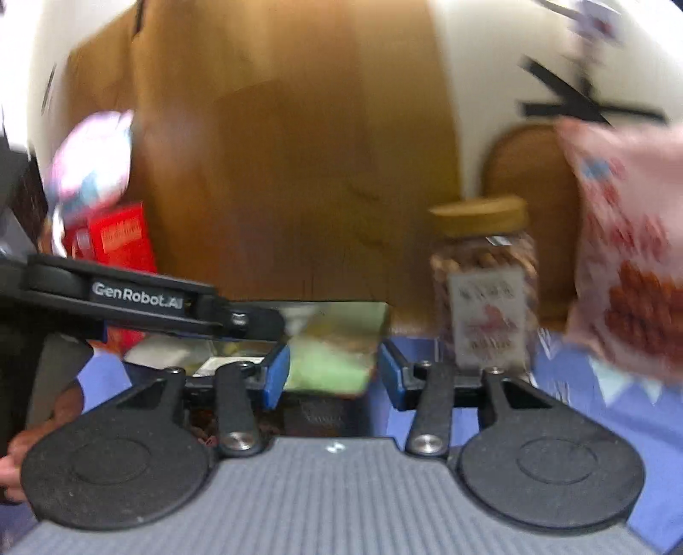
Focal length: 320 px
Which one is deeper in the image, the surface at (350, 490) or the surface at (221, 24)?
Answer:
The surface at (221, 24).
How far into the scene is the surface at (307, 109), counting from the camera? Roughly is fine. Write numbers in words.
Answer:
Thirty centimetres.
What's the depth of the surface at (349, 272) in this frame? Roughly is fine. Write numbers in words.
Answer:
Thirty-seven centimetres.
Tell me the distance between the camera and the surface at (216, 315). Roughly is fine. Write numbers in words.
Answer:
Fifteen centimetres.
Of the surface at (507, 165) and the surface at (207, 249), is the latter farther from the camera?
Answer:
Yes.
How far from the surface at (507, 165) is the surface at (307, 109)? Roughly is fine. Write numbers in words.
Answer:
Twenty-one centimetres.
how far is the surface at (216, 315) from the surface at (207, 249) in real life
Roughly is fine. Write numbers in words.
Answer:
Twenty-nine centimetres.
